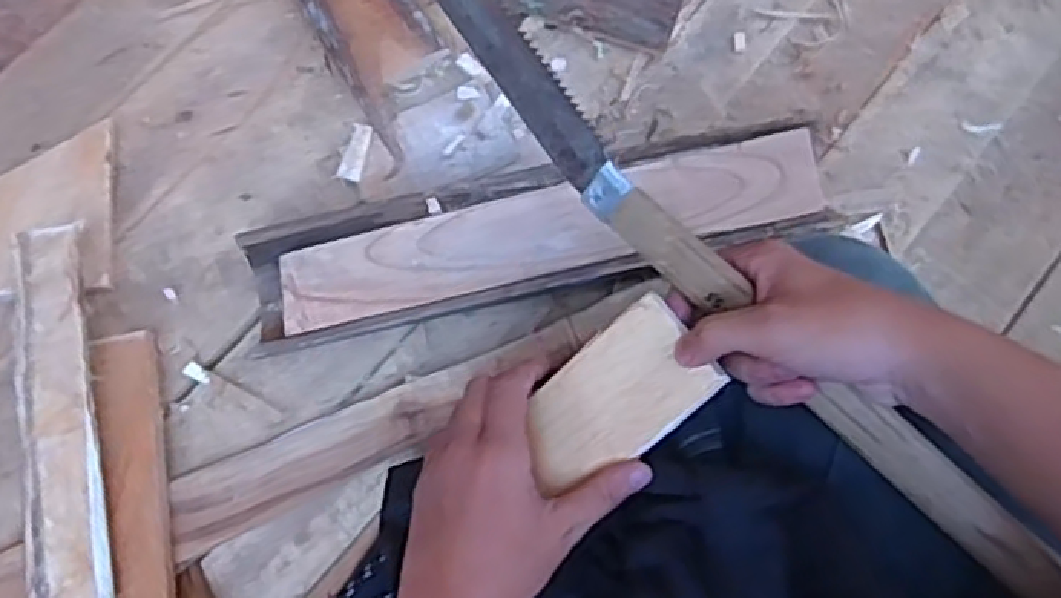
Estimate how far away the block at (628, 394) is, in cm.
46.5
